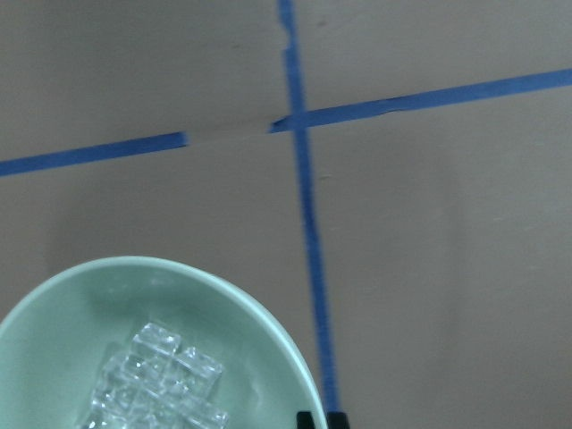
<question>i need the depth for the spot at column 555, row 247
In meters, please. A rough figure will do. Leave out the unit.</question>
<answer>0.25</answer>
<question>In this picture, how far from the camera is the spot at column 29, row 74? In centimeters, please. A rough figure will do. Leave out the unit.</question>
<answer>27</answer>
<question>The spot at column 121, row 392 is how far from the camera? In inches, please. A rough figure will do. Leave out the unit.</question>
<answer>8</answer>
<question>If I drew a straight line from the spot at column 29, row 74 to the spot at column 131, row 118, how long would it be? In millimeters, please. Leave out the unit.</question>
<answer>73</answer>
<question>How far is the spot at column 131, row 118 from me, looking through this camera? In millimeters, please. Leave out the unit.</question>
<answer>263</answer>
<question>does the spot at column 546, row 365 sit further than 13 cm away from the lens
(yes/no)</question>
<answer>Yes</answer>
